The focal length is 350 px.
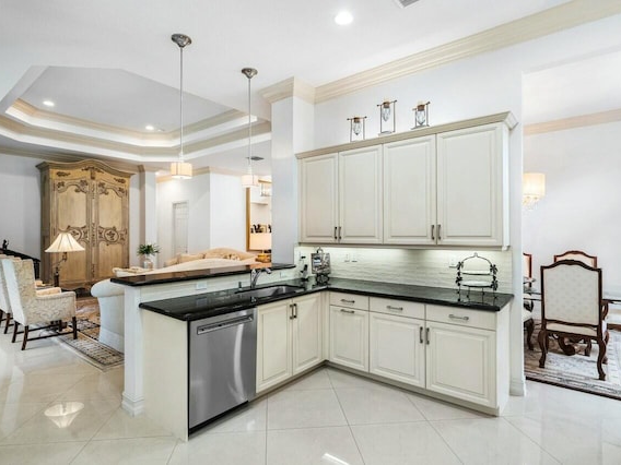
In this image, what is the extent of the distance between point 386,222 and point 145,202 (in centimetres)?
692

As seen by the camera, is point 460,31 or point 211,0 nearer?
point 211,0

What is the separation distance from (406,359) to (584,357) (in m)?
2.36

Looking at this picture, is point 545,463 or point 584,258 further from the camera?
point 584,258

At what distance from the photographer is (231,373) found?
8.47 ft

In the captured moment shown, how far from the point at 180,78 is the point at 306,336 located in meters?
3.08

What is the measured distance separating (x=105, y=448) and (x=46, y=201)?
21.1 feet

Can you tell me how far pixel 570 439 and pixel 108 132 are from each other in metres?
8.23

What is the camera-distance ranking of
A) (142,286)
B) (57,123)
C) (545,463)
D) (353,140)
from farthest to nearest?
(57,123) > (353,140) > (142,286) > (545,463)

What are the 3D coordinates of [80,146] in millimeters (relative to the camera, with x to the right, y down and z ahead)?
(-4607, -1715, 6841)

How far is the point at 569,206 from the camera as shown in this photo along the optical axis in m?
5.44

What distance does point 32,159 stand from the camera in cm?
703

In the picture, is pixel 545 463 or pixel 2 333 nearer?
pixel 545 463

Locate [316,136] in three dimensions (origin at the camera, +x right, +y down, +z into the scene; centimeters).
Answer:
(7, -119, 433)

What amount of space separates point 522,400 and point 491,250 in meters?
1.28

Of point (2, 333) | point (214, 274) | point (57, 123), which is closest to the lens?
point (214, 274)

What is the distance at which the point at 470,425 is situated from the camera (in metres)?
2.56

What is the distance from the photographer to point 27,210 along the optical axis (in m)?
6.97

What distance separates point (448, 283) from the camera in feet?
11.1

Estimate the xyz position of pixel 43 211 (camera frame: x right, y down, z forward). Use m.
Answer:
(-5.52, -0.44, 7.04)

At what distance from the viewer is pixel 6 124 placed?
5.78 metres

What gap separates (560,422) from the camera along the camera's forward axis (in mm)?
2587

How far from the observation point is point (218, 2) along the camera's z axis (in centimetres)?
267
